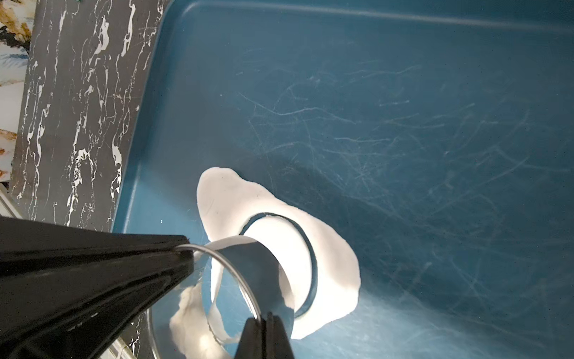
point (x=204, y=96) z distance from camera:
19.4 cm
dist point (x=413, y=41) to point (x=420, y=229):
9.3 cm
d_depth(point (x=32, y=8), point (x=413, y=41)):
28.3 cm
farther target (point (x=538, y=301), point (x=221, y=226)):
point (x=221, y=226)
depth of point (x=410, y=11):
13.8 cm
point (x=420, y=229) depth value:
12.9 cm
